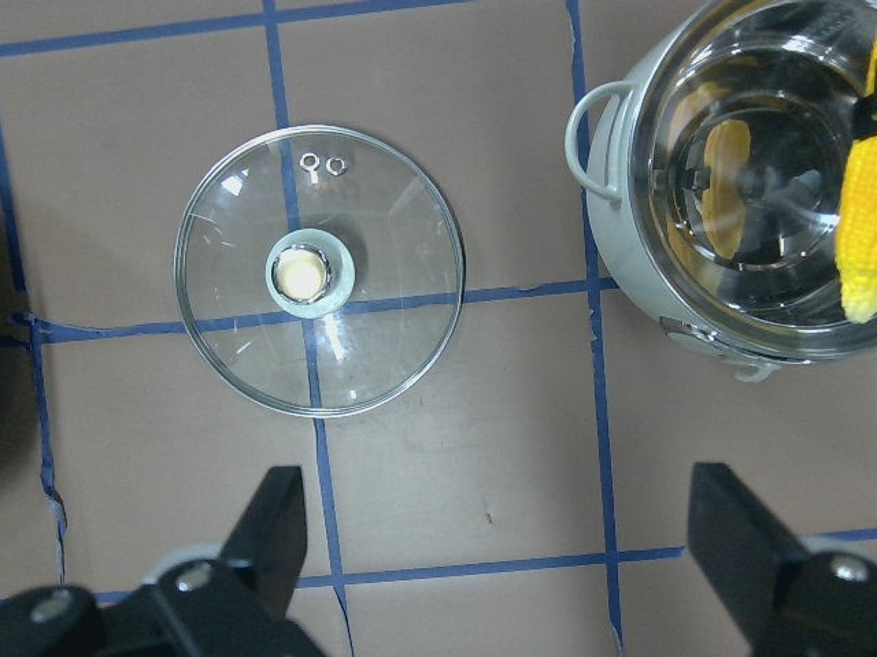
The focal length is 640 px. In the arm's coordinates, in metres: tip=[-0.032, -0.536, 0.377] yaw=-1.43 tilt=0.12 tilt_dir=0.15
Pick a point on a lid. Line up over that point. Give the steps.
Lid: pixel (318, 270)
Spot straight below the gripper: (474, 335)
Offset right in the image ≈ -0.112 m
Offset up in the image ≈ 0.055 m
Image right, in the arm's axes = (cos(yaw), sin(yaw)) = (cos(-1.43), sin(-1.43)) = (0.140, -0.990)
Image up, in the arm's axes = (-sin(yaw), cos(yaw)) = (0.990, 0.140)
Move = offset right × image right + offset up × image up = -0.112 × (0.140, -0.990) + 0.055 × (0.990, 0.140) = (0.039, 0.119) m
Goal = tip + move = (-0.032, -0.536) + (0.039, 0.119) = (0.007, -0.417) m
Length of the move = √(0.039² + 0.119²) = 0.125 m
Lined up before the move (within 0.02 m)? 0.125 ≥ 0.02, so no
